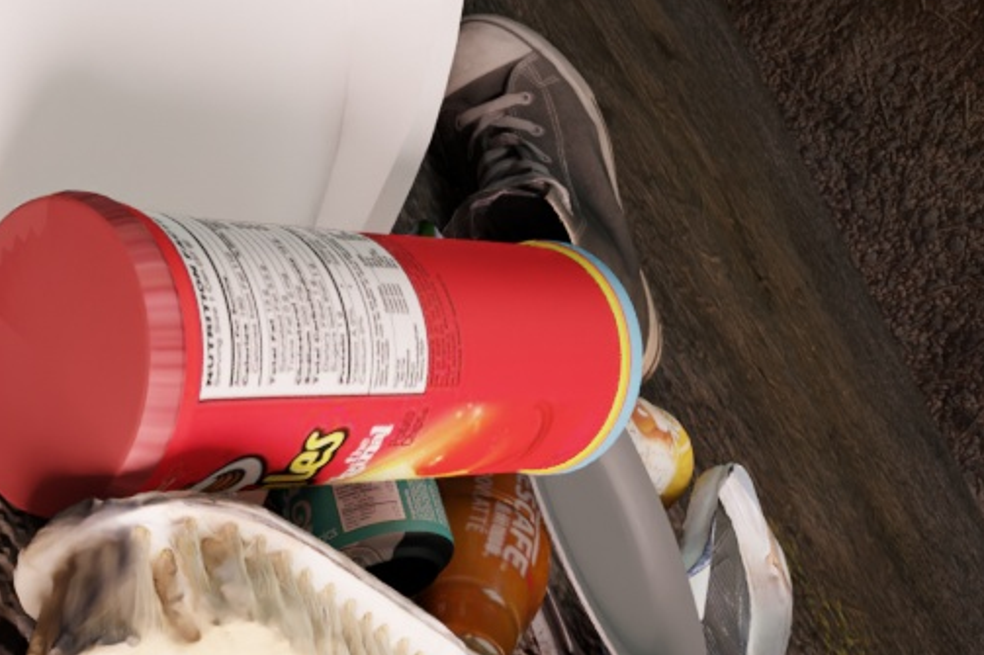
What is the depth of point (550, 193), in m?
0.901
